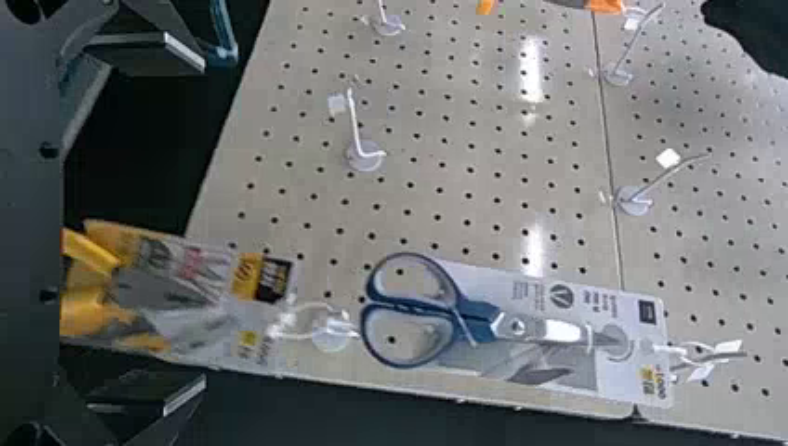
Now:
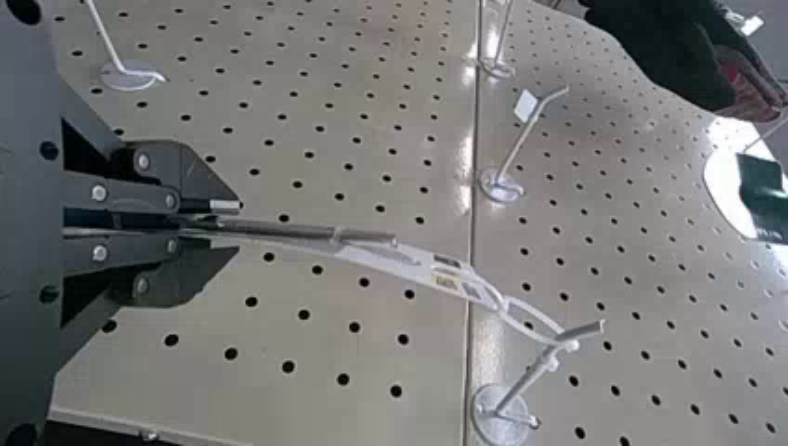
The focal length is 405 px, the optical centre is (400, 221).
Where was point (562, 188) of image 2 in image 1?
[681, 194]
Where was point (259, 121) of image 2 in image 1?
[456, 178]
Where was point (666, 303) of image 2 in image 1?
[767, 285]
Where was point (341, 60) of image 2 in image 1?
[495, 102]
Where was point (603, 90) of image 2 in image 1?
[712, 78]
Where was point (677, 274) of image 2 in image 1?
[778, 258]
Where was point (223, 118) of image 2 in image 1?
[433, 180]
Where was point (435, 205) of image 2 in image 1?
[590, 228]
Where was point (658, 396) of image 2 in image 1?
[760, 357]
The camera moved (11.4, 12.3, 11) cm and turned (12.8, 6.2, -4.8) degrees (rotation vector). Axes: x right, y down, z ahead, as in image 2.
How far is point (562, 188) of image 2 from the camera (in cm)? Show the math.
Same point in image 1: (681, 194)
Lens distortion: small
Without the rotation = (681, 194) rotated by (-12.8, -6.2, 4.8) degrees = (622, 305)
Parallax in y = 305 - 188 = 117 px
Pixels from centre = 305 - 221 = 84 px
Depth = (focal length · move down - pixels from centre · move ahead) / parallax = (405 · 12.3 - 84 · 11) / 117 = (4981.5 - 924) / 117 = 4057.5 / 117 = 34.7 cm
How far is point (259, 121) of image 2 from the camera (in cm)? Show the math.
Same point in image 1: (456, 178)
Lens distortion: small
Without the rotation = (456, 178) rotated by (-12.8, -6.2, 4.8) degrees = (411, 272)
Parallax in x = 411 - 259 = 152 px
Pixels from centre = 411 - 400 = 11 px
Depth = (focal length · move right - pixels from centre · move ahead) / parallax = (405 · 11.4 - 11 · 11) / 152 = (4617 - 121) / 152 = 4496 / 152 = 29.6 cm
